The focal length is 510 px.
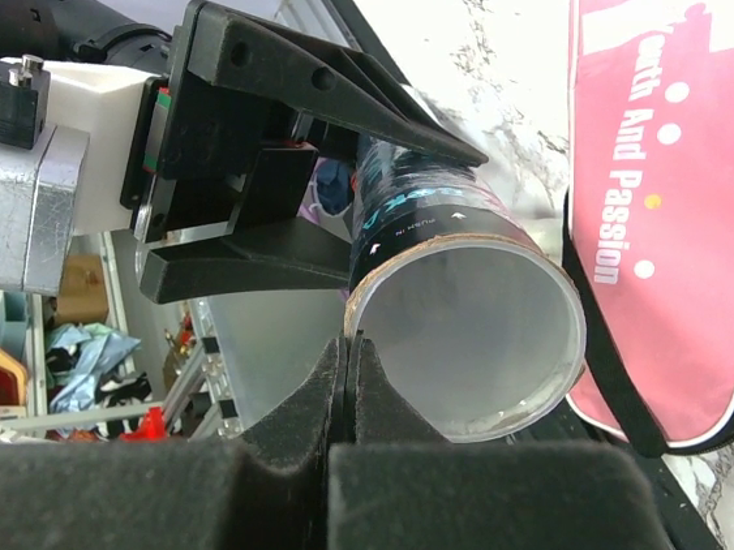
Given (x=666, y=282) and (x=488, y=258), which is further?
(x=666, y=282)

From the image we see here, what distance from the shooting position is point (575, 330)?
5.83 inches

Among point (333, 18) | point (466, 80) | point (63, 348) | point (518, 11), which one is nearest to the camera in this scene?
point (518, 11)

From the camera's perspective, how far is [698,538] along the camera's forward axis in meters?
0.302

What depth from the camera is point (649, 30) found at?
1.010 feet

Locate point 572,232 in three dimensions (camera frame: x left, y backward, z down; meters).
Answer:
(-0.131, -0.322, -0.027)

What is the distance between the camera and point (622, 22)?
0.322 metres

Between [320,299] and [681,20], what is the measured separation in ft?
1.459

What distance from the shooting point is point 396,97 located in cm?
22.8

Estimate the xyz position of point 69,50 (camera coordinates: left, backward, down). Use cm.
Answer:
(12.3, -21.2, -9.3)

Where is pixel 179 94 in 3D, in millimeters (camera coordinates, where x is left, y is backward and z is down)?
(61, -168, -59)

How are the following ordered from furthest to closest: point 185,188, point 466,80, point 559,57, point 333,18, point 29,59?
point 333,18 → point 466,80 → point 559,57 → point 185,188 → point 29,59

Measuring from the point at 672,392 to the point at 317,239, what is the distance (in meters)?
0.205

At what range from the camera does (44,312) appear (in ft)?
6.894

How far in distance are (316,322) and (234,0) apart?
0.447 m

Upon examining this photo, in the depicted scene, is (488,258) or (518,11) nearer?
(488,258)

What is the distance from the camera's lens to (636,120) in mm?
300

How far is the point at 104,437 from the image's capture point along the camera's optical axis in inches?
69.63

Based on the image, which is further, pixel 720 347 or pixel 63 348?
pixel 63 348

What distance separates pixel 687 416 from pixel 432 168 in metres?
0.195

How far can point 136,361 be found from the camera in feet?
6.890

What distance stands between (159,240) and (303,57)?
0.090 m

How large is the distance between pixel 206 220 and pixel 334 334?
387 mm
